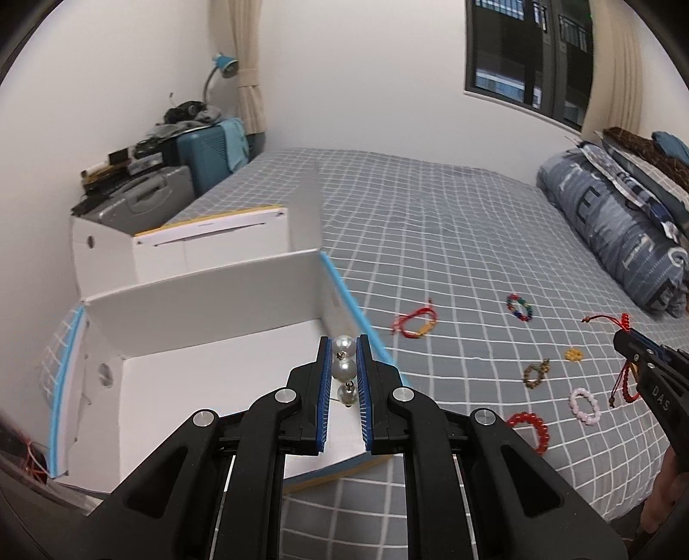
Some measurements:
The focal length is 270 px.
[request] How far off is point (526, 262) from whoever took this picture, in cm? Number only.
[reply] 58.1
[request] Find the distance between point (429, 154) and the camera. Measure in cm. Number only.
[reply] 109.0
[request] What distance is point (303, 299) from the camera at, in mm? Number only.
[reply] 355
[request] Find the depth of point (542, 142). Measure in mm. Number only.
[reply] 880
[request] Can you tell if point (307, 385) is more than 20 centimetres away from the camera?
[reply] no
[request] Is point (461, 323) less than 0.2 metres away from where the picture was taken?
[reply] no
